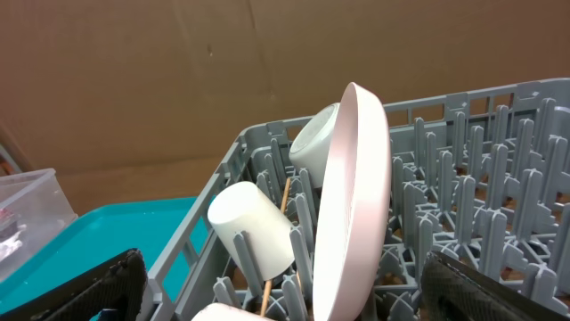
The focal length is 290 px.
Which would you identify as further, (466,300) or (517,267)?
(517,267)

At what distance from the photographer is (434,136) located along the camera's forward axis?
0.349 meters

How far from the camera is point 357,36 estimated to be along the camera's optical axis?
52.0 centimetres

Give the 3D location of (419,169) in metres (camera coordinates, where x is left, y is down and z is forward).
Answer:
(-0.198, 0.015, 0.418)

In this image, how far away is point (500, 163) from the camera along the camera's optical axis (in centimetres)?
30.0

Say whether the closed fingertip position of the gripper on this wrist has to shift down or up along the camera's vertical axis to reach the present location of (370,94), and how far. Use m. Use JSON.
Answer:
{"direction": "up", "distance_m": 0.076}

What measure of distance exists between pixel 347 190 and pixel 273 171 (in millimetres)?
219

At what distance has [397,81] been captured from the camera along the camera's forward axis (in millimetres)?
543

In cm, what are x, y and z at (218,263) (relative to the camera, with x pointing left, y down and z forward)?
(7.0, 11.4, 31.6)

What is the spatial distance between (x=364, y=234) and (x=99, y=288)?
0.344ft

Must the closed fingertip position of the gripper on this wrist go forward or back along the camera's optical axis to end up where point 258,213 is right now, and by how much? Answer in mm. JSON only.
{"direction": "forward", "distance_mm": 178}

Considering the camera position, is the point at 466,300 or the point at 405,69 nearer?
the point at 466,300

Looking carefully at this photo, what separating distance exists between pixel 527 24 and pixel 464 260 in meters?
0.429

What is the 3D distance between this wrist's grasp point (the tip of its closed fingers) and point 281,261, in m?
0.205

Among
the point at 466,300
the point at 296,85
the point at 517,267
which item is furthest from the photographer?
the point at 296,85

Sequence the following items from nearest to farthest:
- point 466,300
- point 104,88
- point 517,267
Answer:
point 466,300 < point 517,267 < point 104,88

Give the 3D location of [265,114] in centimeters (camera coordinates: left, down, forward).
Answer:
(3.6, -9.6, 62.6)

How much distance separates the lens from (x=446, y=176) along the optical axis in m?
0.316

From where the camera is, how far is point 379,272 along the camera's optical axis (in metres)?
0.280

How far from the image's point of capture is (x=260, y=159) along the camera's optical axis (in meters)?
0.503

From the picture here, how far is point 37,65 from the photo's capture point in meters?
0.677

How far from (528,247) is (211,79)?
56.9cm

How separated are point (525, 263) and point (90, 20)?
801 mm

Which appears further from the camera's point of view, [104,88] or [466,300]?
[104,88]

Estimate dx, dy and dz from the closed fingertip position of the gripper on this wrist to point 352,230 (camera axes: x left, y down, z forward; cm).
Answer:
(-3.3, -0.2, 4.0)

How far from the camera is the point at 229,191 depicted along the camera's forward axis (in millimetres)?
297

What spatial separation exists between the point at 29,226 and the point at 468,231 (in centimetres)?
61.3
